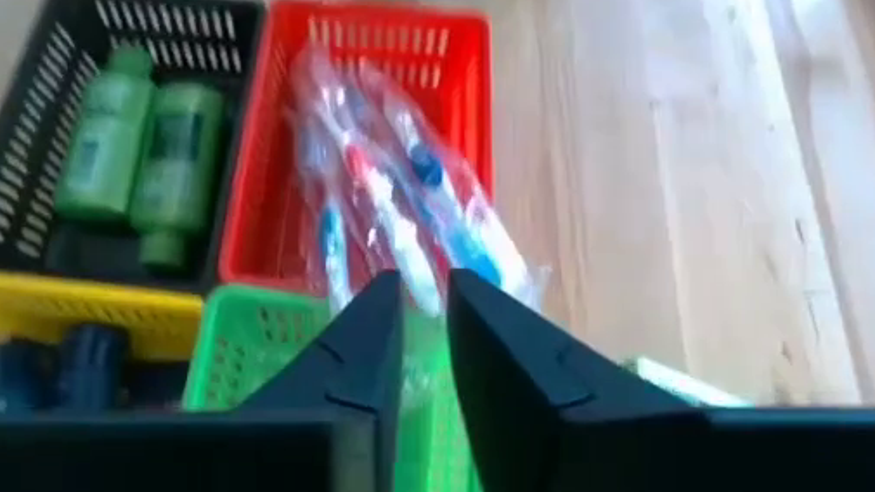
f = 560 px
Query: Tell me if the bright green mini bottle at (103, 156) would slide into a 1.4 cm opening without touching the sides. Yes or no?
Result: no
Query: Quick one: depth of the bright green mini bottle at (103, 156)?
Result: around 27.7 cm
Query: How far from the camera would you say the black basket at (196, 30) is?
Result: around 30.6 cm
